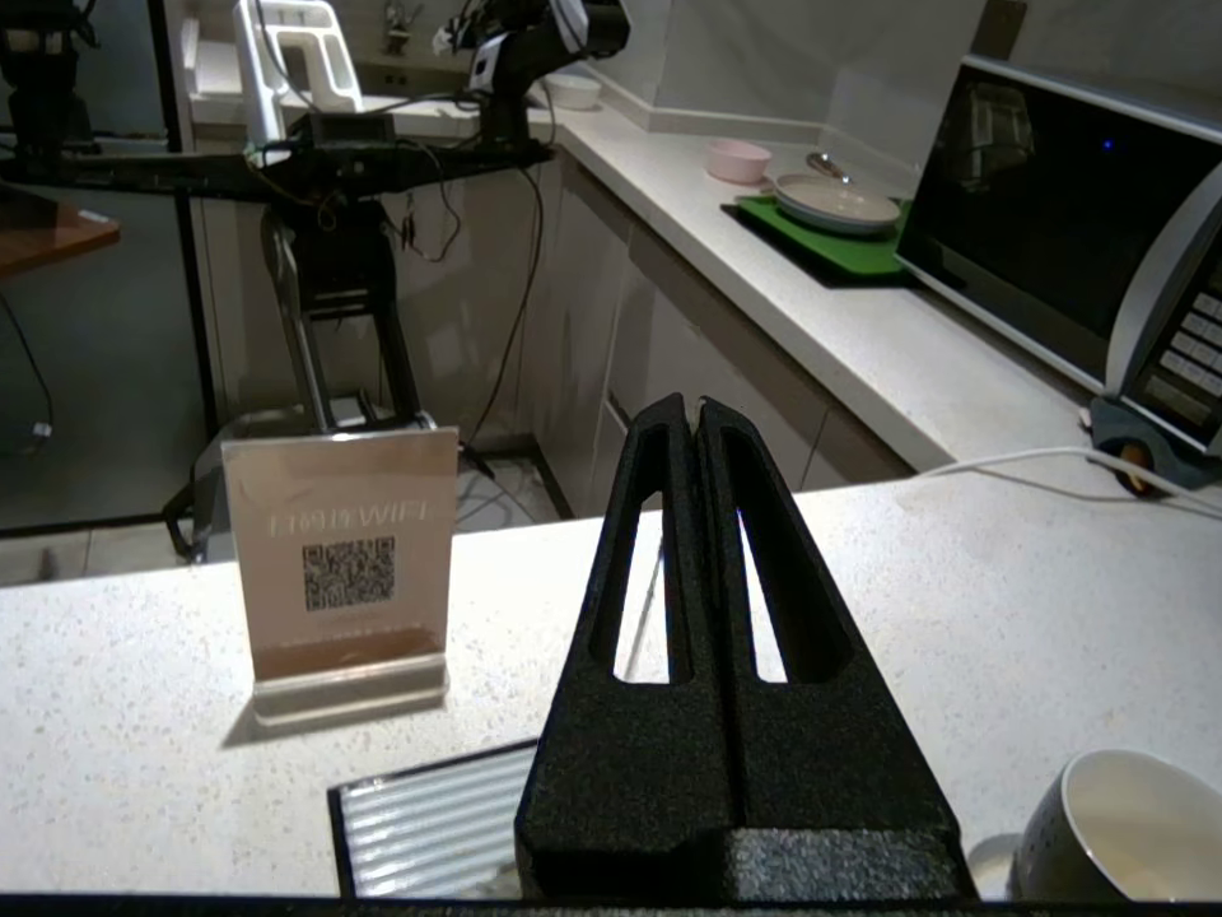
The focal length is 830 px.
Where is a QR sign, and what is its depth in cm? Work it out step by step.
Position in the image: (349, 568)
Edges: (304, 579), (395, 569)
Apparent span = √((395 − 304)² + (579 − 569)²) = 92 px
True span ≈ 4.3 cm
Depth = focal length × true span / apparent span = 830 × 4.3 / 92 = 38.8 cm
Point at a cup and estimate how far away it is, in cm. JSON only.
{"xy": [1136, 836], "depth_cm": 36.2}
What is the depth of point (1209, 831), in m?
0.354
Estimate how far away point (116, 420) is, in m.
1.711
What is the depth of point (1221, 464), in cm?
78.6
